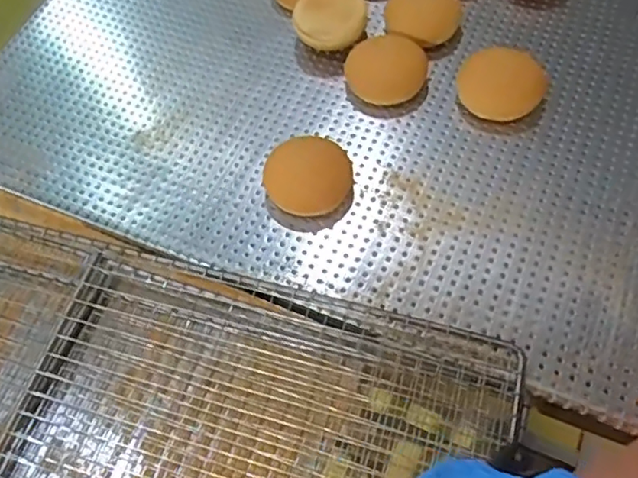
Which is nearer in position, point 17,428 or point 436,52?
point 17,428

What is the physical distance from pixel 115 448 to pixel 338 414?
0.21 m

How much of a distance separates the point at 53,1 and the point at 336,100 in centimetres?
50.1

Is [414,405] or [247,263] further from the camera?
[247,263]

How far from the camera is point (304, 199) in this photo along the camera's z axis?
659mm

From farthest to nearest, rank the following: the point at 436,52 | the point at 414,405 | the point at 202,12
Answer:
the point at 202,12 → the point at 436,52 → the point at 414,405

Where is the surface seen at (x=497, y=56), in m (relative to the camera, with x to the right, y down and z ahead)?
(0.213, -0.219, 0.701)

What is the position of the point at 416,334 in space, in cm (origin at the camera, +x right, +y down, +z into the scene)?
(9.4, 9.1, 56.7)

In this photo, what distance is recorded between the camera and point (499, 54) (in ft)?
2.30

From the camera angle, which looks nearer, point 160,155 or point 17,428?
point 17,428

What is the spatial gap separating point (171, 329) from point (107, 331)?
0.215ft

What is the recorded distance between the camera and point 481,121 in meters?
0.70

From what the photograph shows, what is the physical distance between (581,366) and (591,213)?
0.17 meters

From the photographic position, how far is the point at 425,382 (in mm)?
543

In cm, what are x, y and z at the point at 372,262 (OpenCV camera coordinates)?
(5.6, 2.4, 61.8)

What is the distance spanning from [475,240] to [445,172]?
0.09 meters

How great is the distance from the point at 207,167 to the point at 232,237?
114mm

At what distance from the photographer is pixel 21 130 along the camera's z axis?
75.3 cm

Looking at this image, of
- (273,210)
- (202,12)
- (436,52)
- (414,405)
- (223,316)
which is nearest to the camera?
(414,405)

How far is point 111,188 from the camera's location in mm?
697

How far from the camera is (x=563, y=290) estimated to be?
0.59 metres

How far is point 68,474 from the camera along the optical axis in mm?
530

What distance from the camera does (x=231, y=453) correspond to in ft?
1.72
